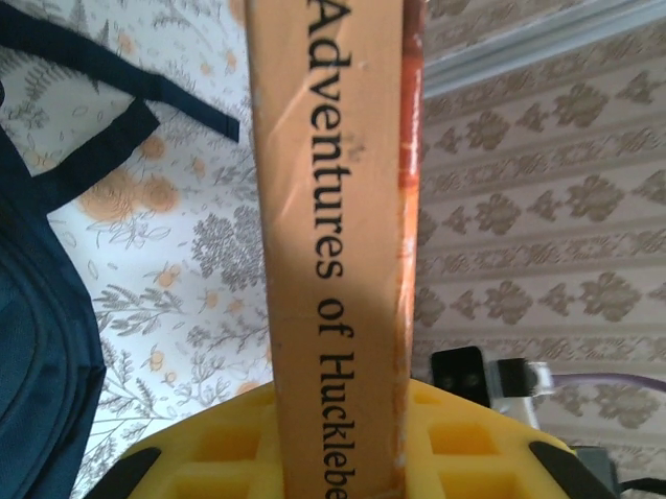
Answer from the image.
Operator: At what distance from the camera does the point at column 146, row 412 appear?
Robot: 29.5 centimetres.
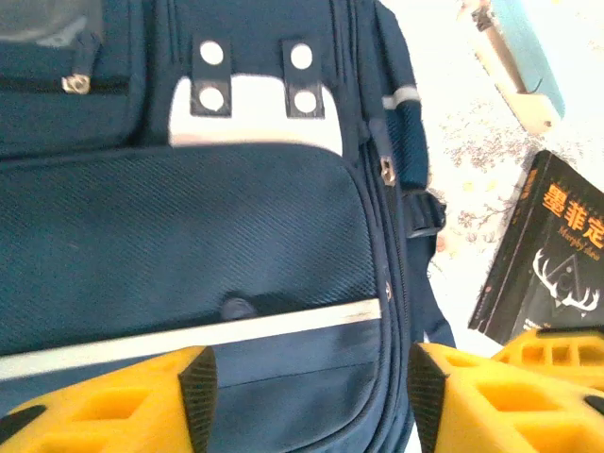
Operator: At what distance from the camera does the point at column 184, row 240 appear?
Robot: 18.1 centimetres.
